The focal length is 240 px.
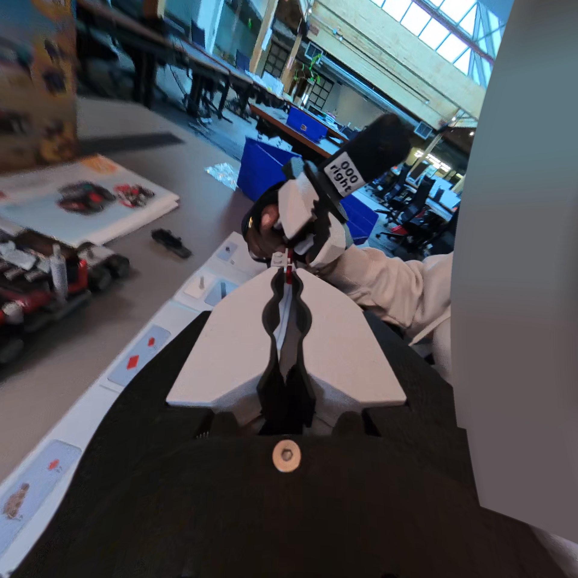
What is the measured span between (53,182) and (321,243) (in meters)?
0.339

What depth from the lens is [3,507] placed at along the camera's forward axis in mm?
117

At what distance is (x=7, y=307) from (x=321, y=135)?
6.692 feet

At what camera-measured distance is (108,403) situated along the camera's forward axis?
0.538 ft

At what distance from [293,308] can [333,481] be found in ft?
0.945

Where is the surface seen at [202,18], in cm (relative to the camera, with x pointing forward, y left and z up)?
(493.1, 176.6, 550.0)

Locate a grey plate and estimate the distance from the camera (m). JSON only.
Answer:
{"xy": [279, 259], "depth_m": 0.148}

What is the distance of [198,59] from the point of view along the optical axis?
2.609m

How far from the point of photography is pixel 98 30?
1.584m

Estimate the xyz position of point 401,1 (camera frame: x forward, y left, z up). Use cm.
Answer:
(479.9, -223.1, 569.3)

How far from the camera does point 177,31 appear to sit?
2062mm

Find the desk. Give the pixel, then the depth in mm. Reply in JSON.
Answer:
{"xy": [150, 300], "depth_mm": 238}

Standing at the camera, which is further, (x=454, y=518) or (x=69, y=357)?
(x=69, y=357)

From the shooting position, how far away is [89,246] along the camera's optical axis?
22.6 centimetres

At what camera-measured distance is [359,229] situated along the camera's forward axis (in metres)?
0.607

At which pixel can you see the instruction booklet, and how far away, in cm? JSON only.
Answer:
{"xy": [84, 200], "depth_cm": 29.2}

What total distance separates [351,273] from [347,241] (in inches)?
5.48

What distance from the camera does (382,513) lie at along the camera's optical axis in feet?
0.137

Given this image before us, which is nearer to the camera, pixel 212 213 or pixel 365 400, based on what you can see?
pixel 365 400
